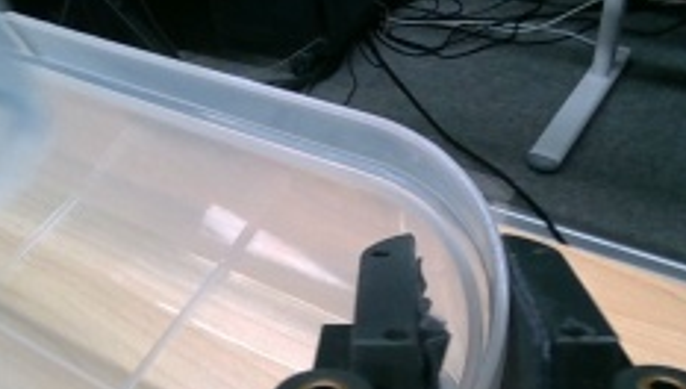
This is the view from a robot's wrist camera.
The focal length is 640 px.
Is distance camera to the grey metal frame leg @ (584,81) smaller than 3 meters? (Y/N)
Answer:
Y.
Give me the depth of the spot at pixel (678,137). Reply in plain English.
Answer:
About 1.34 meters from the camera.
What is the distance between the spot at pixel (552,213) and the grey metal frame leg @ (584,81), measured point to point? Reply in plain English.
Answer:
I'd say 0.41 meters.
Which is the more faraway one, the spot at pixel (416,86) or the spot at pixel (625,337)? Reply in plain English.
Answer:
Probably the spot at pixel (416,86).
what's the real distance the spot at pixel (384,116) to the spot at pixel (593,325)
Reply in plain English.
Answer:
Approximately 1.46 meters.
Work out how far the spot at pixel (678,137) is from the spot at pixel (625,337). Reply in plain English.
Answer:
Best guess: 1.28 meters.
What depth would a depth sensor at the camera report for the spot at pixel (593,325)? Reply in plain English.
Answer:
0.08 meters.
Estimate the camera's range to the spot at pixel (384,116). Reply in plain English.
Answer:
Roughly 1.52 meters.
